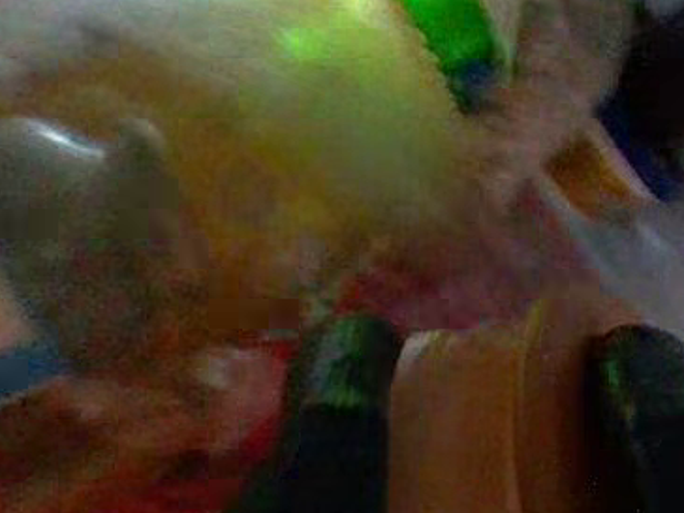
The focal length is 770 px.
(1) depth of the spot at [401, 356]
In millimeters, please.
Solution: 100 millimeters
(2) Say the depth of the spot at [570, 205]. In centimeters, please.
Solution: 44.9 centimeters
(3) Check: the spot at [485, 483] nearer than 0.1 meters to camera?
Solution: yes
